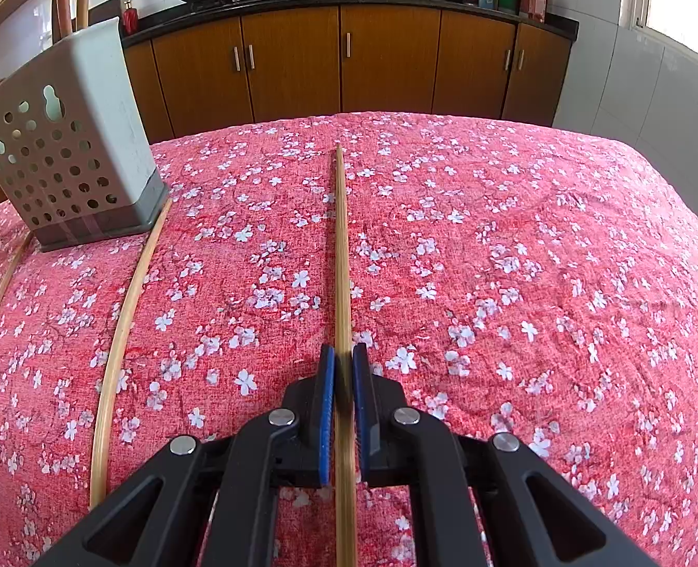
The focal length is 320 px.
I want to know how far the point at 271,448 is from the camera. 6.8 centimetres.
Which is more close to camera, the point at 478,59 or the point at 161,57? The point at 161,57.
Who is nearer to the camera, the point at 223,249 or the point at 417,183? The point at 223,249.
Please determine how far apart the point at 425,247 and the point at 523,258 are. 6.1 centimetres.
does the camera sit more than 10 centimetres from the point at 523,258 Yes.
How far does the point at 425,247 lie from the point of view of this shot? 17.1 centimetres.
